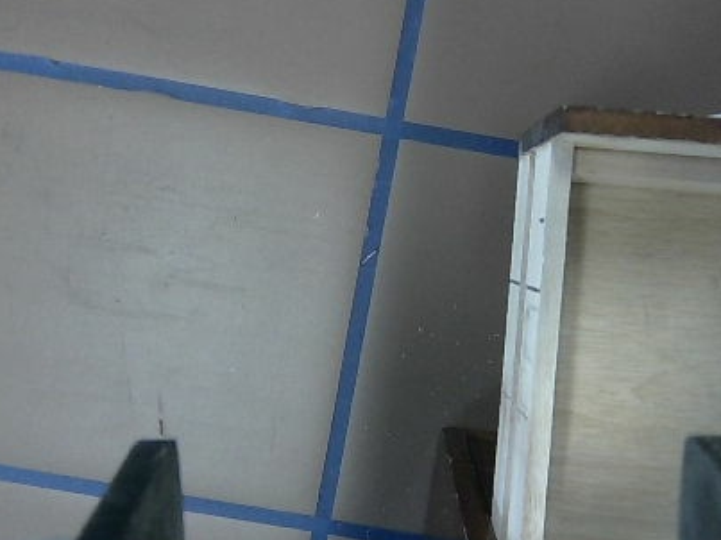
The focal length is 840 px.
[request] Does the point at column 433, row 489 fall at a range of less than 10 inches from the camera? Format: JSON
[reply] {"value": false}
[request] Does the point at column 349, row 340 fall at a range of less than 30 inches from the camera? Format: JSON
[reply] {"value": true}
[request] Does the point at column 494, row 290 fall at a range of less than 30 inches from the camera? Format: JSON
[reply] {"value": true}
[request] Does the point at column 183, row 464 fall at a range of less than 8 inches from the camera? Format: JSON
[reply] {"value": false}
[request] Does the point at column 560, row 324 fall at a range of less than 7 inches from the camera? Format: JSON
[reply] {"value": false}
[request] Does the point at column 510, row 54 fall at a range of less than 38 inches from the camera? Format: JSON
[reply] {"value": true}
